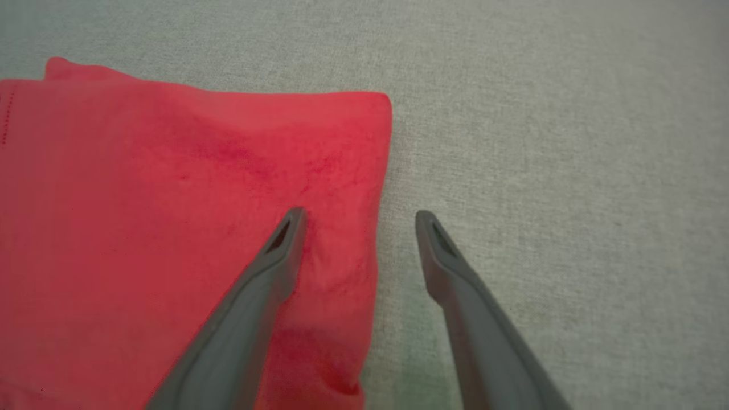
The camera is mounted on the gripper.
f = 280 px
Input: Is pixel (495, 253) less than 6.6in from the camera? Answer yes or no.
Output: Yes
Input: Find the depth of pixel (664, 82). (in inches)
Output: It's 6.6in away.
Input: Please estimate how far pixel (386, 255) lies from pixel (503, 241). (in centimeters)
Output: Around 5.3cm.
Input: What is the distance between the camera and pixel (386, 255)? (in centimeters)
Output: 12.2cm from the camera.
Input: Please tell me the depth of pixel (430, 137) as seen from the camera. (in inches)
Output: Around 5.8in.
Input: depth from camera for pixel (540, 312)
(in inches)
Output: 4.5in from the camera.
